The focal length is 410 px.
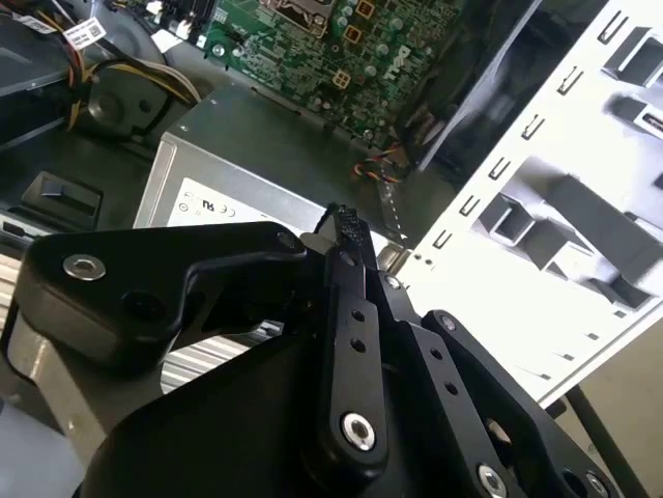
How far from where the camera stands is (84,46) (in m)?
0.28

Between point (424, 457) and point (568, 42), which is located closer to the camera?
point (424, 457)

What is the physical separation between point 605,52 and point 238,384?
0.19m

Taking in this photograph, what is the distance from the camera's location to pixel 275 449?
0.202 feet

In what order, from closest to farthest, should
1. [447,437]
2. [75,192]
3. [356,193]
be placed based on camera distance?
[447,437]
[75,192]
[356,193]

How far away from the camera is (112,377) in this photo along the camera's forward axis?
0.07m

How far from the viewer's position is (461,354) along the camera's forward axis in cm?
10.4

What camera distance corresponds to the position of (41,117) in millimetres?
274

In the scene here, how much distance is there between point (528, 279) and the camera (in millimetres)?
438

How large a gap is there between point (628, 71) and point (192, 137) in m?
0.32

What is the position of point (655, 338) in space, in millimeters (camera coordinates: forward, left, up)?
(1635, -1310, -364)

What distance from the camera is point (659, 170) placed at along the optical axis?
0.36 metres

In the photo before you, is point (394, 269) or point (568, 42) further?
point (394, 269)

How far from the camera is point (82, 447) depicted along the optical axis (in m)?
0.06

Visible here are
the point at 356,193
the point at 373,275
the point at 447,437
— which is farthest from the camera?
the point at 356,193

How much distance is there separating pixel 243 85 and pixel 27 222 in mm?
185

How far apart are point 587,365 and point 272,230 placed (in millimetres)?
548

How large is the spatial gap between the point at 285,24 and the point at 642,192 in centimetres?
35.0

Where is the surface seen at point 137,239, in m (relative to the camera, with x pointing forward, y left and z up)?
(0.084, 0.040, 0.002)

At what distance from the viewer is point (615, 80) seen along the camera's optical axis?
0.33 m

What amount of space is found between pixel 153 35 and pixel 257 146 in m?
0.15

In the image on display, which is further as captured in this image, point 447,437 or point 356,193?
point 356,193

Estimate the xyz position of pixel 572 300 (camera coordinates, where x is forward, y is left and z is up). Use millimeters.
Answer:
(455, -271, -58)
